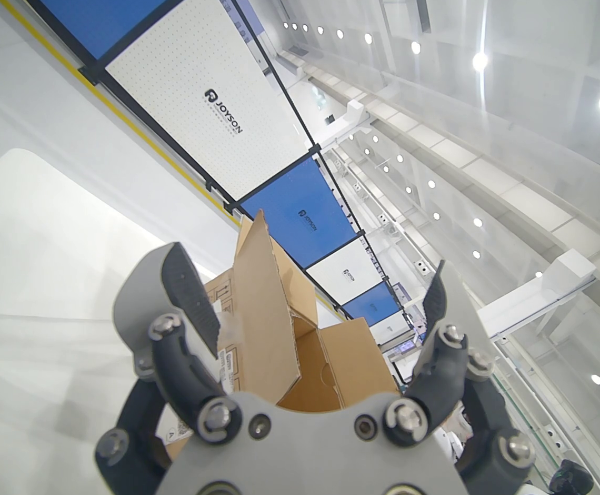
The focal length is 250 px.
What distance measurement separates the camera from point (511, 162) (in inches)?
173.56

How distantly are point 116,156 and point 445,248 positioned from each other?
6.91 m

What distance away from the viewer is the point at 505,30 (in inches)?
124.94

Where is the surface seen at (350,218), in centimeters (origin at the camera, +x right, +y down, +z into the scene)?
(67.0, -38.3, 327.5)

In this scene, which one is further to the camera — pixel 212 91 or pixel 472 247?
pixel 472 247

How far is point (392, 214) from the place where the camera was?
22.872ft

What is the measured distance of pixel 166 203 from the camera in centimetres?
184.3

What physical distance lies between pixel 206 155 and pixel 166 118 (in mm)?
408

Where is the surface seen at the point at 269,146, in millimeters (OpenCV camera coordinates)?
(-289, -962, 2394)

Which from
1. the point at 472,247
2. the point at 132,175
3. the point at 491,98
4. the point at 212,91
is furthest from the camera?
the point at 472,247

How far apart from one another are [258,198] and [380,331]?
4.24 meters

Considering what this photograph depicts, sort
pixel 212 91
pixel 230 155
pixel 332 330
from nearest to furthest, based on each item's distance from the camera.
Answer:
pixel 332 330
pixel 212 91
pixel 230 155

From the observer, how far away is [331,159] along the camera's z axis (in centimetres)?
739.5

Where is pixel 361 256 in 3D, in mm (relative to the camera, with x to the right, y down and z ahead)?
(940, 139, 3769)

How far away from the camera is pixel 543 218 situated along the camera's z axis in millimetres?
3897

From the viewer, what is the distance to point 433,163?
5.87 meters

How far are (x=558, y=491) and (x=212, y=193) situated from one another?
3.44 m

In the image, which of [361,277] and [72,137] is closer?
[72,137]

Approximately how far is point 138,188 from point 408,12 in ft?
19.12

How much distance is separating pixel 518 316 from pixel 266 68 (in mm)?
5848

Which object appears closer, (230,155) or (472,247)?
(230,155)

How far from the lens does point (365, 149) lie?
24.849ft

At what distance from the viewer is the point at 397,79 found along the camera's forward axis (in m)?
5.75
